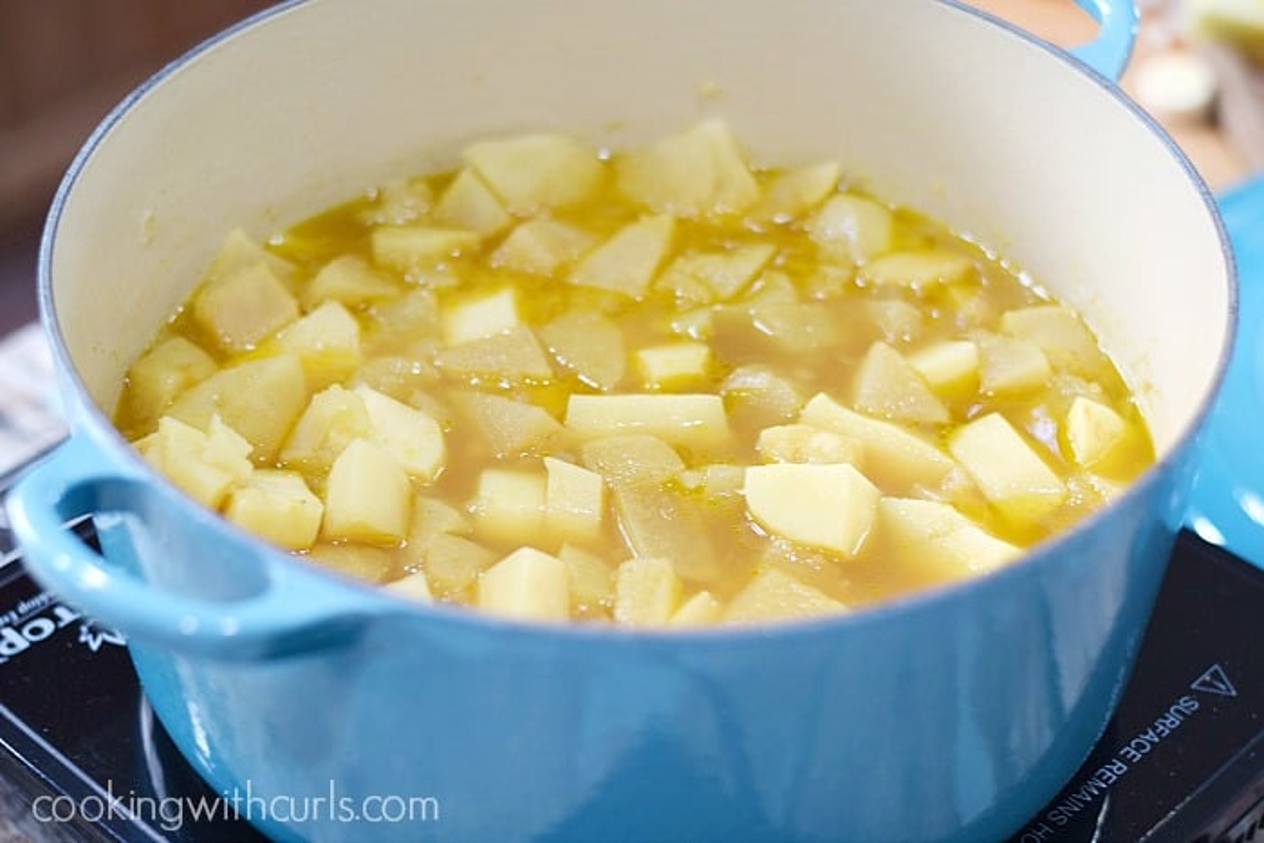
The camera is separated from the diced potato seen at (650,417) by fifty-five centimetres.
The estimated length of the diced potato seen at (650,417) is three centimetres.
